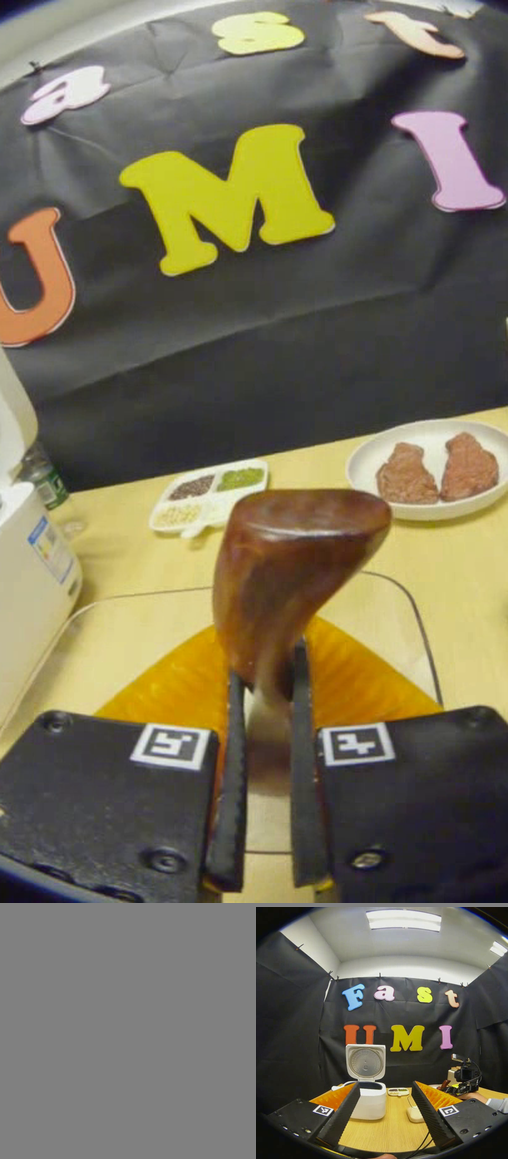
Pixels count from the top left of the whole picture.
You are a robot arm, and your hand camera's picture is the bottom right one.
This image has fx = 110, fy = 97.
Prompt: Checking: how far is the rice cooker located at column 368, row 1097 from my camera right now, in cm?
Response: ~32.6 cm

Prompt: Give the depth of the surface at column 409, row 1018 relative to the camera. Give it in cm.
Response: ~105.7 cm

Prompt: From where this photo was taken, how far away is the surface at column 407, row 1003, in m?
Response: ~1.087 m

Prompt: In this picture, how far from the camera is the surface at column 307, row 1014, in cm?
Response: ~85.0 cm

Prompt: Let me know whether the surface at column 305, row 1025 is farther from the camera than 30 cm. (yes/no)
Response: Yes

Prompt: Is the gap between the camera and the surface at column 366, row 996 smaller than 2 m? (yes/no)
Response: Yes

